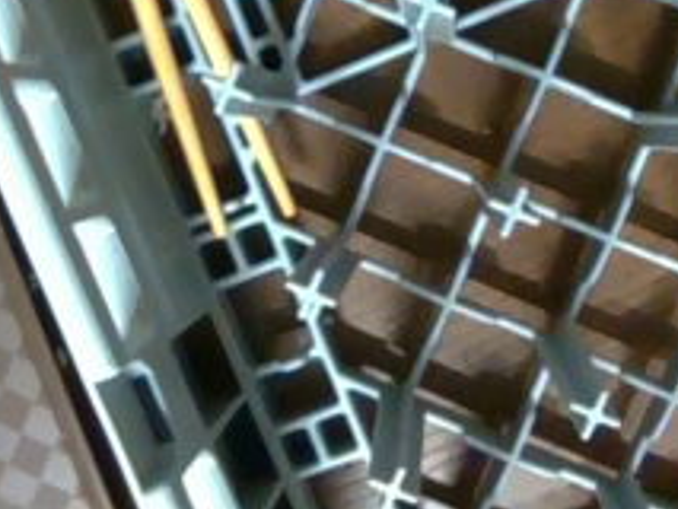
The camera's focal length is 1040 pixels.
Query: Looking at this photo, what's the depth of point (240, 507) in inches?
Result: 11.4
Query: How far from the camera would you say point (300, 100) is in inches?
Result: 12.9
Query: Tell me if point (494, 109) is farther away than point (52, 167).
Result: Yes
Query: In this picture, how far from the camera is point (354, 240) in inches?
Result: 13.2
Query: What's the distance between point (300, 100) and point (577, 364) in inches?
Result: 4.6
Query: Point (132, 7) is less than 8 inches from camera, true?
Result: No
